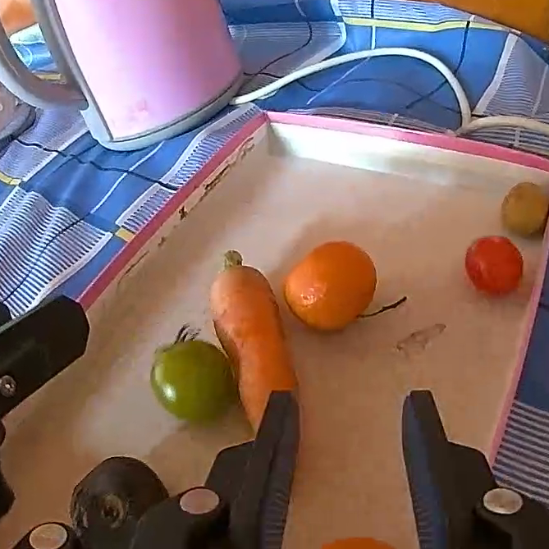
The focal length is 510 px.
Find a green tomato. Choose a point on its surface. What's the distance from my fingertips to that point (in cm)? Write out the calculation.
Where the fingertips would meet: at (351, 408), depth ≈ 12.9 cm
Green tomato: at (194, 384), depth ≈ 18.3 cm
Ahead = object depth - fingertip depth = 18.3 - 12.9 = 5.4 cm
Right of the fingertips ≈ -5.9 cm
Down from the fingertips ≈ 0.7 cm
Total distance = √(ahead² + right² + down²) = √(5.4² + (-5.9)² + 0.7²) = 8.0 cm
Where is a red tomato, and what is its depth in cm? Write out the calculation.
Location: (494, 265)
Edge pixels: (494, 236), (494, 295)
Span in pixels = 295 - 236 = 59 px
True span ≈ 2.6 cm
Distance = focal length · true span / span in pixels = 510 · 2.6 / 59 = 22.5 cm
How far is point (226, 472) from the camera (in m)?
0.087
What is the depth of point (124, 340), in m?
0.231
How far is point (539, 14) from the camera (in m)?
0.372
